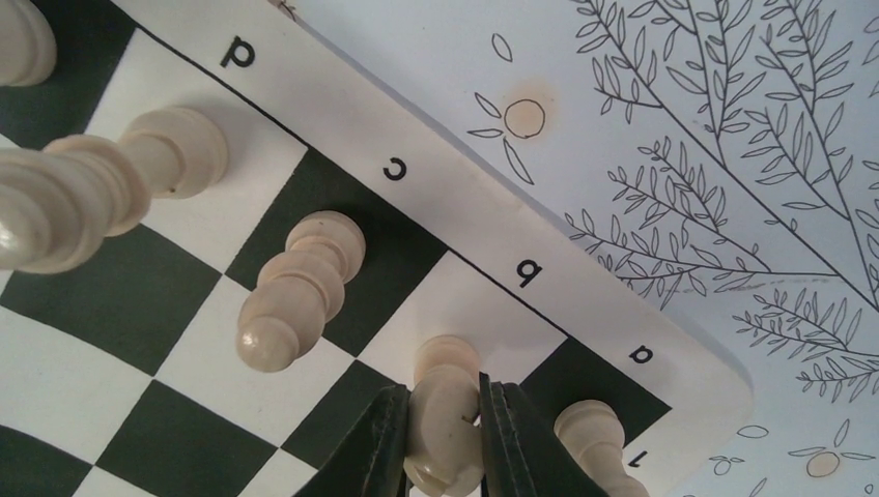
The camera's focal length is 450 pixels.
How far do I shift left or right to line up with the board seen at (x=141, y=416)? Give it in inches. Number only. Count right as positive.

-3.2

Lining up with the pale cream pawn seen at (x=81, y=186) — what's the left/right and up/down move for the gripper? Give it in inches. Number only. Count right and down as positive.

(-1.8, -2.2)

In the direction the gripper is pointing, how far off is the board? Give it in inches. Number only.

0.5

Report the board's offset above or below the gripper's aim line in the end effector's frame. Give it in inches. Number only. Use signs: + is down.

0.7

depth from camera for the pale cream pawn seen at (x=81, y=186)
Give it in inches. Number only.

2.1

